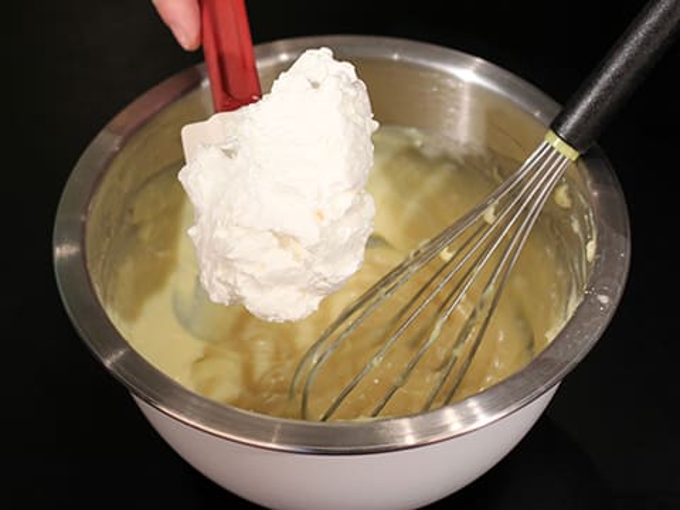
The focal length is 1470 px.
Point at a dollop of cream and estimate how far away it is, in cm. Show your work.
Location: (284, 190)
Endpoints: (250, 309), (326, 48)
Apparent size = sqrt((326 - 250)^2 + (309 - 48)^2) = 272 px
Actual size: about 10.5 cm
Depth = focal length * actual size / apparent size = 1470 * 10.5 / 272 = 56.7 cm
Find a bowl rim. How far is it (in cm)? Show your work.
Location: (337, 431)
Endpoints: (57, 274), (626, 274)
Apparent size = 626 - 57 = 569 px
Actual size: about 22.4 cm
Depth = focal length * actual size / apparent size = 1470 * 22.4 / 569 = 57.9 cm
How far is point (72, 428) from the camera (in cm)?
66.3
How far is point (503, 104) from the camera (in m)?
0.673
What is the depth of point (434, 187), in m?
0.733
